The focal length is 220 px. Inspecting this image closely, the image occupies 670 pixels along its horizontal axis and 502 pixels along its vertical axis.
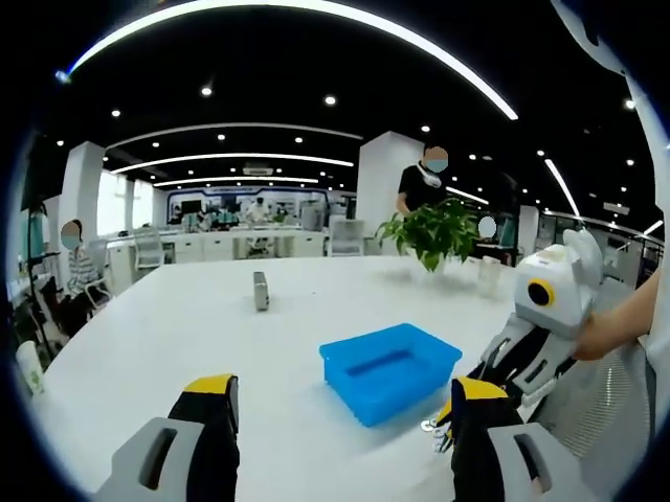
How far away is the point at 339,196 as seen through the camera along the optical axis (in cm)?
511.4

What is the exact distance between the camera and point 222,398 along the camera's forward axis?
0.239 feet

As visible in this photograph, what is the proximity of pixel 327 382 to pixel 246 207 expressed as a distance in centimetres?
530.5

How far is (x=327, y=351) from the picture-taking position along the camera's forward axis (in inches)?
10.75

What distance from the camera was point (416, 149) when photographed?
2.88m

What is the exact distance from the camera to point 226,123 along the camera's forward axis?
100.11 inches

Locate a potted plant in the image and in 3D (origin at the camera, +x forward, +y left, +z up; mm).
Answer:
(439, 231), at (692, -308, 137)

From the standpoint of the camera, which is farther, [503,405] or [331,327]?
[331,327]

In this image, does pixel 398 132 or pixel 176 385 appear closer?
pixel 176 385

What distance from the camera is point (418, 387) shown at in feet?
0.74

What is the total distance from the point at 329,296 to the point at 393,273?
39.4 cm

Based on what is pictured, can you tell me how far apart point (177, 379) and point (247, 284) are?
18.12 inches

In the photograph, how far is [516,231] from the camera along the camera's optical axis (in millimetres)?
1378

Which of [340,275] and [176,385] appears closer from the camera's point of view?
[176,385]

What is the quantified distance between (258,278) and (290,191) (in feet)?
16.19

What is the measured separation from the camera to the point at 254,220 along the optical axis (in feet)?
15.40

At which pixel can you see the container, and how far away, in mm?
(387, 366), 313 mm

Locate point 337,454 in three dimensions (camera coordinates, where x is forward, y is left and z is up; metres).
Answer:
(0.165, 0.010, -0.181)

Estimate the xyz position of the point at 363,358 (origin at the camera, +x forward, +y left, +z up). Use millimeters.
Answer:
(313, -24, -129)
